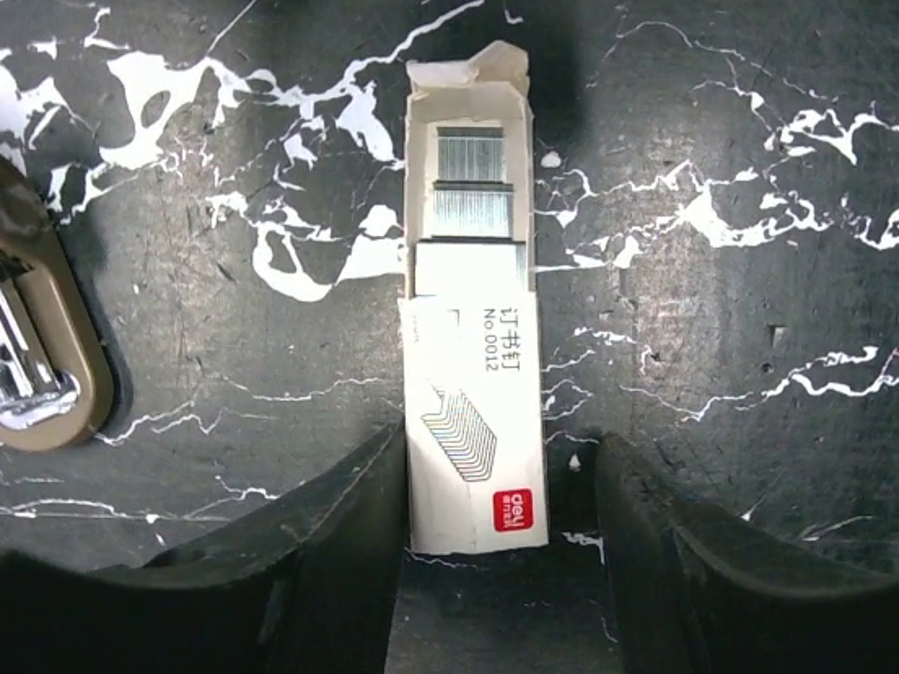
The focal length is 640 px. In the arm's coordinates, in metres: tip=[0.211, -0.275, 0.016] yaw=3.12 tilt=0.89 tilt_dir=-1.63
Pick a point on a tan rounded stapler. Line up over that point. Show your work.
Tan rounded stapler: pixel (51, 354)
Spot straight below the gripper: (501, 446)
Gap right in the picture: about -0.100 m
Gap up in the picture: about 0.021 m
Picture right, in the arm's axes = (cos(yaw), sin(yaw)) = (cos(3.12), sin(3.12)) = (-1.000, 0.022)
Picture up, in the arm's axes = (-sin(yaw), cos(yaw)) = (-0.022, -1.000)
Move = gap right * picture right + gap up * picture up = -0.100 * (-1.000, 0.022) + 0.021 * (-0.022, -1.000) = (0.100, -0.023) m
Target = tip + move = (0.211, -0.275) + (0.100, -0.023) = (0.311, -0.298) m
Distance to move = sqrt(0.100^2 + (-0.023)^2) = 0.103 m
Lined up before moving (within 0.02 m)? 0.103 >= 0.02, so no
